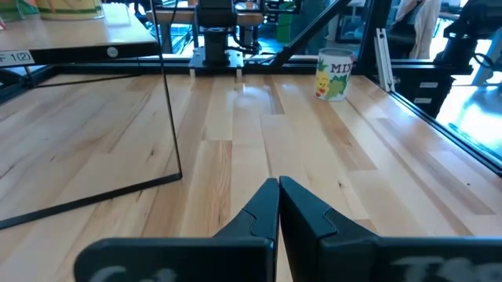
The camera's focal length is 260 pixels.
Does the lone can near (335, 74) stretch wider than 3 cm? yes
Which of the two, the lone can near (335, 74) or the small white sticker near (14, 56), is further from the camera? the lone can
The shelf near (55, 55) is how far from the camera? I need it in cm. 18.0 cm
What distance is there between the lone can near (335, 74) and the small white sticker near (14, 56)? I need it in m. 0.418 m
